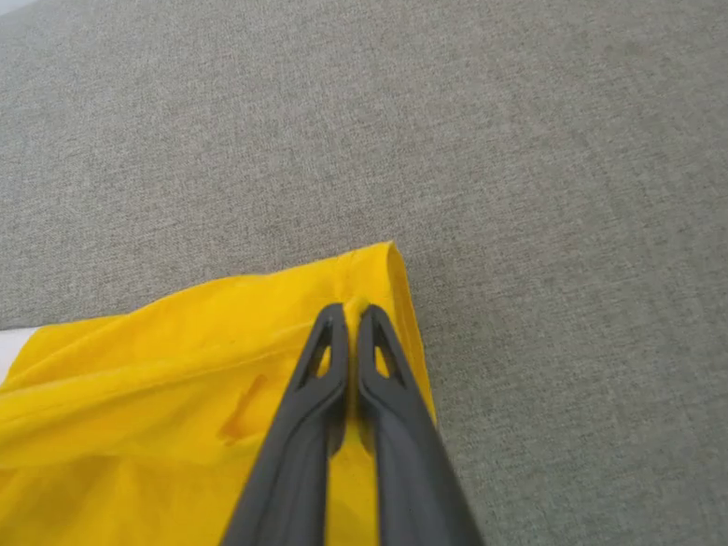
depth of the spot at pixel column 590, row 7 (centimetres):
21.2
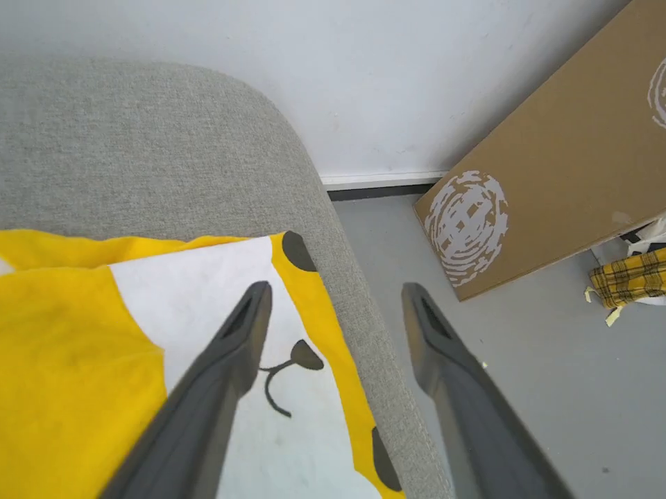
depth of the spot at pixel column 490, row 274 (centimetres):
63.5
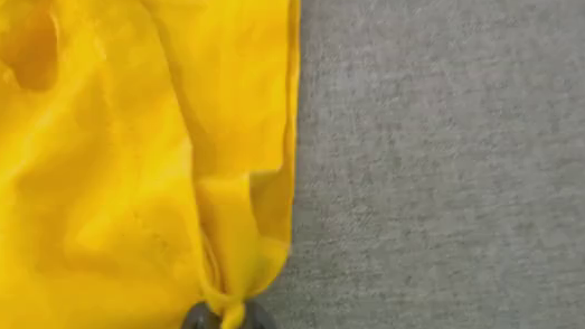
depth of the spot at pixel column 46, row 160 (centimetres):
11.5
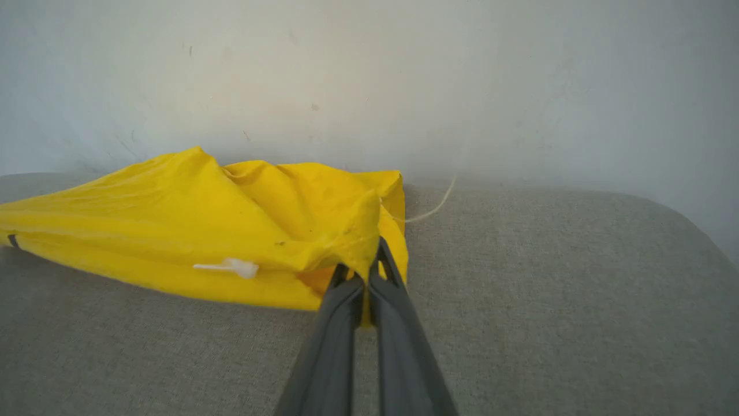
depth of the spot at pixel column 101, row 47 (centimetres):
37.2
